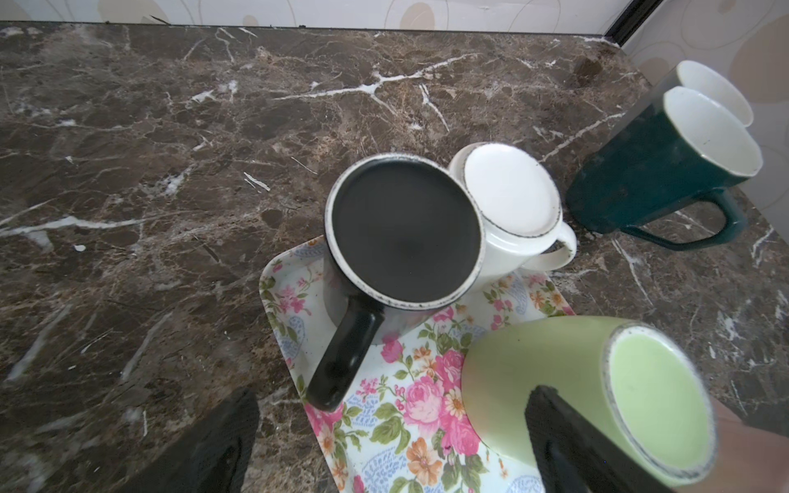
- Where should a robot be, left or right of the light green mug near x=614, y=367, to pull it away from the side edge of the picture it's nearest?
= left
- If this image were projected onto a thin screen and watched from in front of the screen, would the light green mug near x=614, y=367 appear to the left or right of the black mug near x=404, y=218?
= right
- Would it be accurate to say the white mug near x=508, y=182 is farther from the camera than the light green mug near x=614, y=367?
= yes
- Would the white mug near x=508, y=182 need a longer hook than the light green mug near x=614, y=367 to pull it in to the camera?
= yes
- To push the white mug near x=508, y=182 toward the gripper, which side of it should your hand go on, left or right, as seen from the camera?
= right
